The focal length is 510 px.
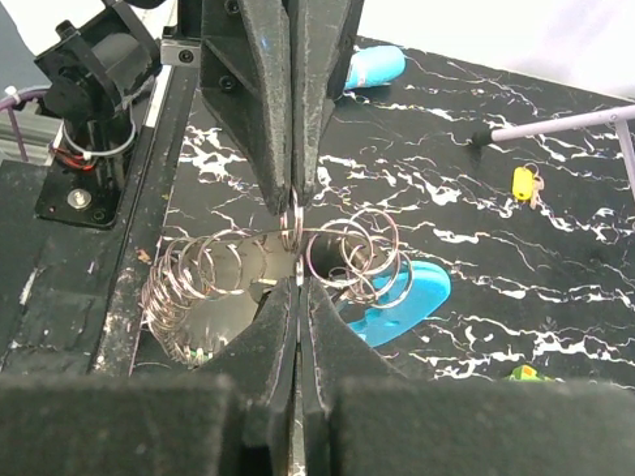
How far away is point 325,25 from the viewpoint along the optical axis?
15.5 cm

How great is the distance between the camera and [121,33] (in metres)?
0.386

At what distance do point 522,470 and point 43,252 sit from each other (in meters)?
0.476

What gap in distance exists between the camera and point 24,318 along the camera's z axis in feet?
1.340

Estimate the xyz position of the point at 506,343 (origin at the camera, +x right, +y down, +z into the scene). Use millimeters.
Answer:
(186, 104, 508)

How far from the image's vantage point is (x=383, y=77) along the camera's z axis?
2.007ft

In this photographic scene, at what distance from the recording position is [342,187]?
54.9cm

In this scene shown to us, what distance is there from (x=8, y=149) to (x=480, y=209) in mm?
493

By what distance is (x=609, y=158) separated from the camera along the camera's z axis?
0.682 metres

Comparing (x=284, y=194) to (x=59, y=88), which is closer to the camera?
(x=284, y=194)

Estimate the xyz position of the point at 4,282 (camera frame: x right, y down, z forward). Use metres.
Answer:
(-0.259, 0.037, 0.416)

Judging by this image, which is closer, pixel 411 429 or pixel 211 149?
pixel 411 429

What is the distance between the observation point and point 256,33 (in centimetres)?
15.2

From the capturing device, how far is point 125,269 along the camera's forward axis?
17.97 inches

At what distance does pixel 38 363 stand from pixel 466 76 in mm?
602

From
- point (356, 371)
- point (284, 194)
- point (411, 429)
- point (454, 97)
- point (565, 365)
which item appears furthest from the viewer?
point (454, 97)

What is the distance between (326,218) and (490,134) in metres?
0.238

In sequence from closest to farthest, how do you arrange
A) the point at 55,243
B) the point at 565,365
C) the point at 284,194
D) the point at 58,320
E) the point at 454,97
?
1. the point at 284,194
2. the point at 58,320
3. the point at 55,243
4. the point at 565,365
5. the point at 454,97

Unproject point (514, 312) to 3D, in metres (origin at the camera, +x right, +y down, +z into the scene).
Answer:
(0.201, 0.076, 0.528)

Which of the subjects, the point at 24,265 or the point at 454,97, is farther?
the point at 454,97

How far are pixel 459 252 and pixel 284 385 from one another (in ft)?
1.629

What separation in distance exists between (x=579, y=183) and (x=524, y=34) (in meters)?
0.235

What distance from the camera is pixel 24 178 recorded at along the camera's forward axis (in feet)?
1.515
